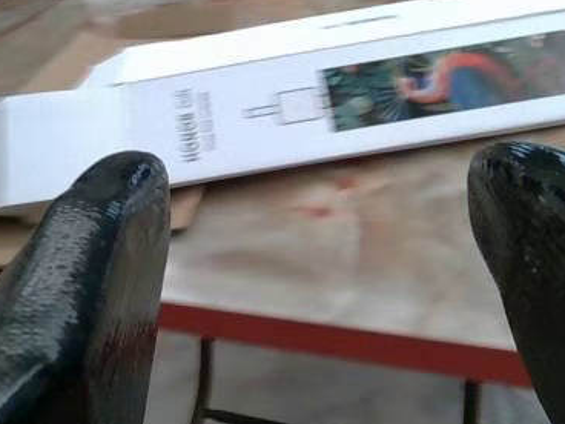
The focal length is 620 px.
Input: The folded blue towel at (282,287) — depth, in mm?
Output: Folded blue towel not visible
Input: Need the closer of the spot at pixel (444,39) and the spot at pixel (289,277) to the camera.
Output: The spot at pixel (289,277)
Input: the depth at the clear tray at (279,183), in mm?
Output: No clear tray visible
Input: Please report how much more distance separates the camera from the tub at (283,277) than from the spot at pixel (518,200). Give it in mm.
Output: Not found
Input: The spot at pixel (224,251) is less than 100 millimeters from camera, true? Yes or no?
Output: No
